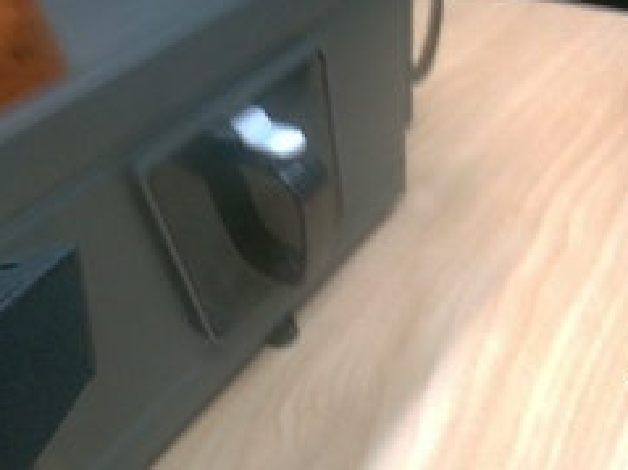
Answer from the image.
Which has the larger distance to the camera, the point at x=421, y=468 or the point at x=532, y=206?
The point at x=532, y=206.
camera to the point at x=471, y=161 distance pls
29.7 centimeters.
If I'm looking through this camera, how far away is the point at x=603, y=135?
30.5 centimeters.
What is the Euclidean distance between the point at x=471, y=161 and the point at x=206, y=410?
18.4 centimeters.
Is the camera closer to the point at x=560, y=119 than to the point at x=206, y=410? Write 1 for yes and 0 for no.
0
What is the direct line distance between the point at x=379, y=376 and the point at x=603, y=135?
19.4 centimeters.
